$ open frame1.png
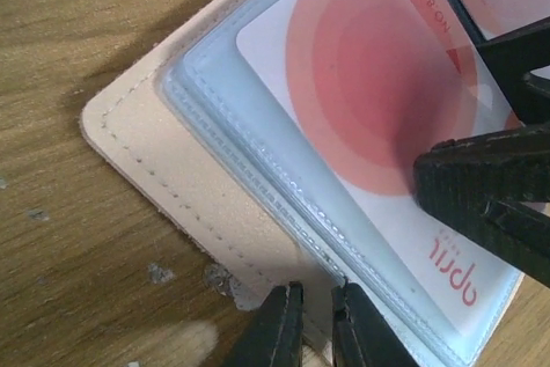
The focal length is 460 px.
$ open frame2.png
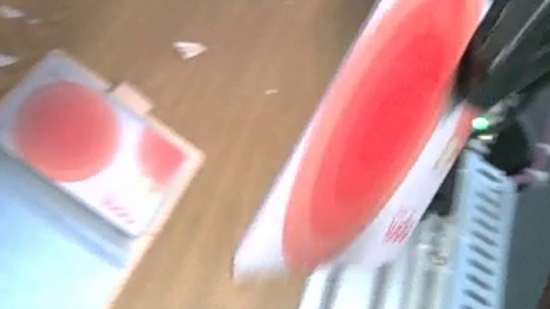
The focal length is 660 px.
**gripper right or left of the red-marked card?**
Left

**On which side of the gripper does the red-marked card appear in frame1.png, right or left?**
Right

